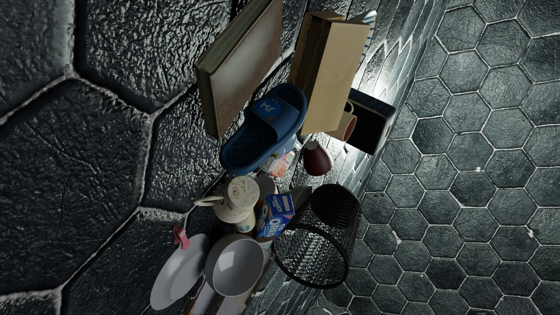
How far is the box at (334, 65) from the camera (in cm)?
86.5
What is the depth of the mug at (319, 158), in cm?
118.6
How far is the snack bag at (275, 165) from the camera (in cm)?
96.8
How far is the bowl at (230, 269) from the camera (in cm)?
86.8
